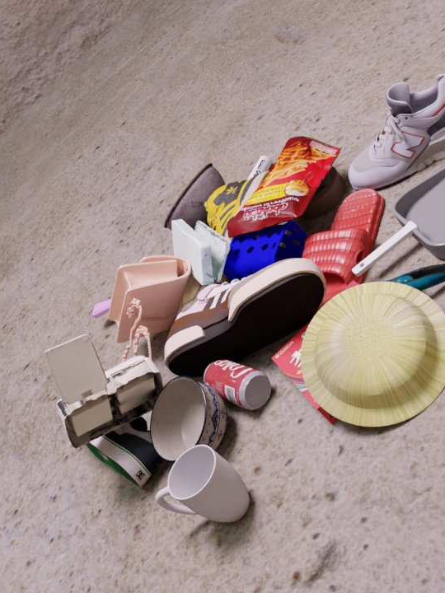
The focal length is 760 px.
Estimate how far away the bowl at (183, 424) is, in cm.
102.4
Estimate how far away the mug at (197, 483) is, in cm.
91.6
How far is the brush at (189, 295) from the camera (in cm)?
135.6
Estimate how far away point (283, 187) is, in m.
1.15
